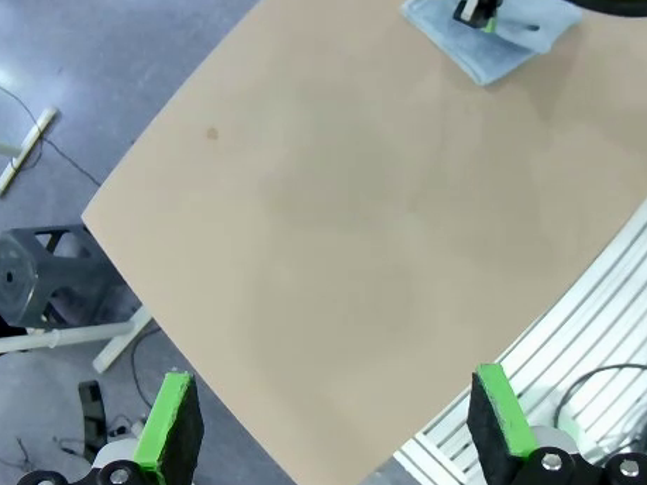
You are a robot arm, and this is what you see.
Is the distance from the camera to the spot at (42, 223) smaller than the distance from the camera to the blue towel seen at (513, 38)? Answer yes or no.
No
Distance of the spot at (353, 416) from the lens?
64.0 cm
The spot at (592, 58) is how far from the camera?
58.2 cm
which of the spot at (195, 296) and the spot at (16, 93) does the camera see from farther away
The spot at (16, 93)
